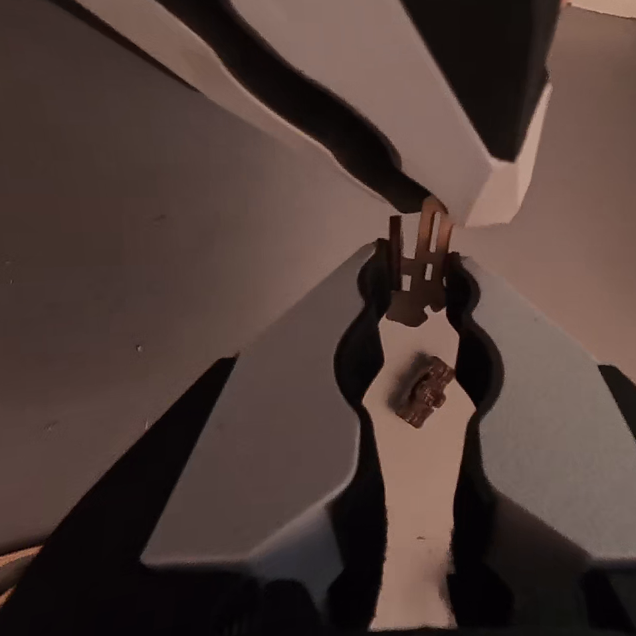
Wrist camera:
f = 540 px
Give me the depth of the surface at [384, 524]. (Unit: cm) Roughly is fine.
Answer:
Close to 24 cm.
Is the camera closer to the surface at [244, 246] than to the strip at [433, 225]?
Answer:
nope
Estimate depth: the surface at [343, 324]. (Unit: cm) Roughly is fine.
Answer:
10 cm from the camera.
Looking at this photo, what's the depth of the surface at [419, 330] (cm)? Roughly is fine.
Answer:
I'd say 24 cm.
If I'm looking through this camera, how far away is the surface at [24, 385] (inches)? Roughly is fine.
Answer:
Roughly 9 in from the viewpoint.
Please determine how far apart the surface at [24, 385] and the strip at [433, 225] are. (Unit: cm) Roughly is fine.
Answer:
The distance is about 16 cm.
